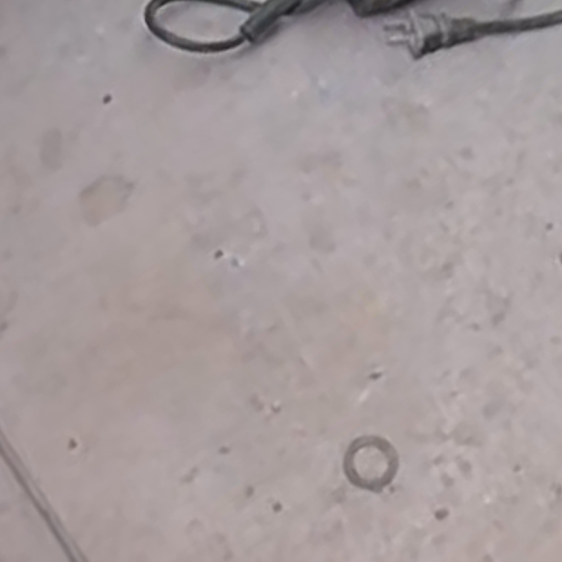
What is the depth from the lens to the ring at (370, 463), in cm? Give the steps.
Edge pixels: (370, 434), (370, 493)
Real size parallel to the image plane ≈ 2.8 cm
Size in the image = 493 − 434 = 59 px
Focal length ≈ 1240 px
Depth = focal length × real size ÷ size in the image = 1240 × 2.8 ÷ 59 = 58.8 cm
